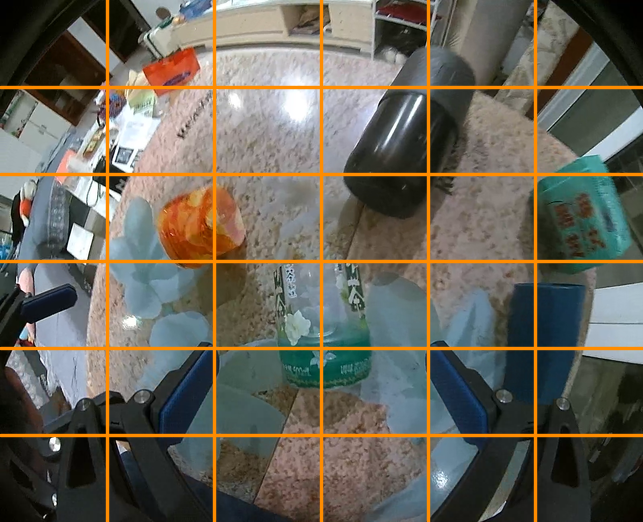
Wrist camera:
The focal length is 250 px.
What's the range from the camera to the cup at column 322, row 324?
Roughly 5.6 in from the viewpoint.
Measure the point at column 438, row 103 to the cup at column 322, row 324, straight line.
Roughly 7.2 in.
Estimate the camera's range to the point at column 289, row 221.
8.5 in.
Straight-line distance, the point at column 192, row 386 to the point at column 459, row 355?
About 8.1 in apart.
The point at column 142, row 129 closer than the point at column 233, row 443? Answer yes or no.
No
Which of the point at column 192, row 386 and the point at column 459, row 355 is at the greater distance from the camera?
The farther one is the point at column 459, row 355.
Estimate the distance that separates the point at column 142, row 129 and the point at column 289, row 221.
Close to 32.7 in.
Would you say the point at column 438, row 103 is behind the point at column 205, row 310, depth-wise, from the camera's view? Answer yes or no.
No
